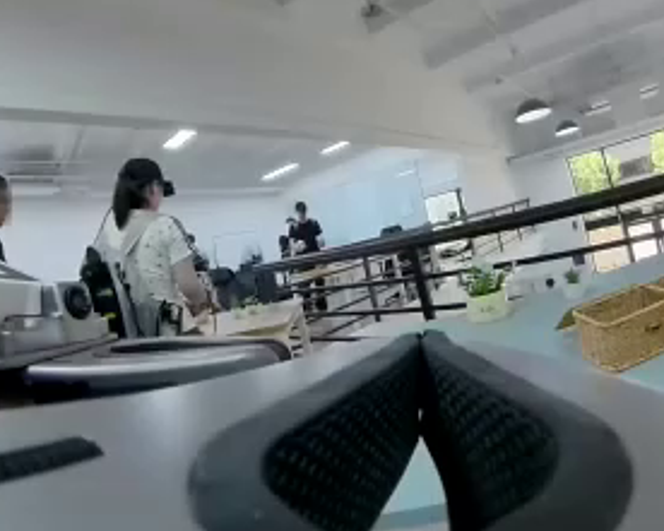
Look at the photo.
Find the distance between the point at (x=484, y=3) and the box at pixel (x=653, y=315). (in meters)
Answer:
About 4.77 meters
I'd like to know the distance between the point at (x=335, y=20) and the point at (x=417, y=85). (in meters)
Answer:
About 1.69 meters
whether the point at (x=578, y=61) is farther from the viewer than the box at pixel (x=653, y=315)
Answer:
Yes
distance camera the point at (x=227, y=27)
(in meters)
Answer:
About 2.77 meters
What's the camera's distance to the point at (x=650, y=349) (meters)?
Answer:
About 0.48 meters
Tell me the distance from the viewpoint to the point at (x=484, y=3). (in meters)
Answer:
About 3.52 meters
